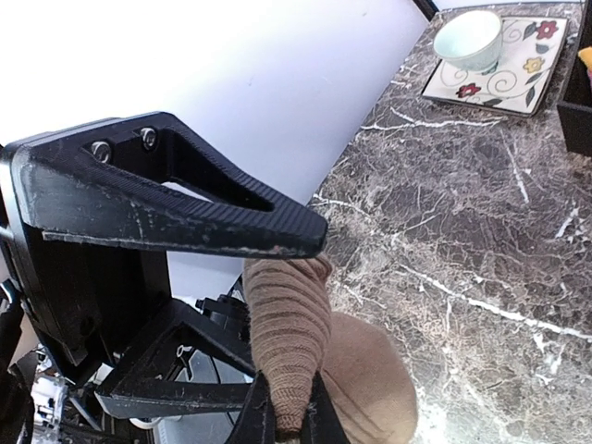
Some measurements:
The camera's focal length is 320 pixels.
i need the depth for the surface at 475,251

30.8 cm

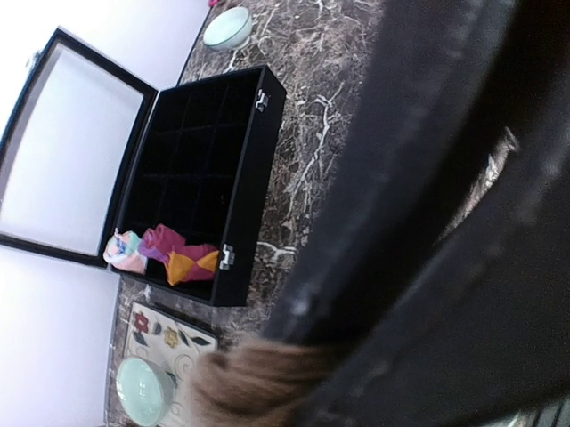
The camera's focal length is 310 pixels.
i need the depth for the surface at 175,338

45.1 cm

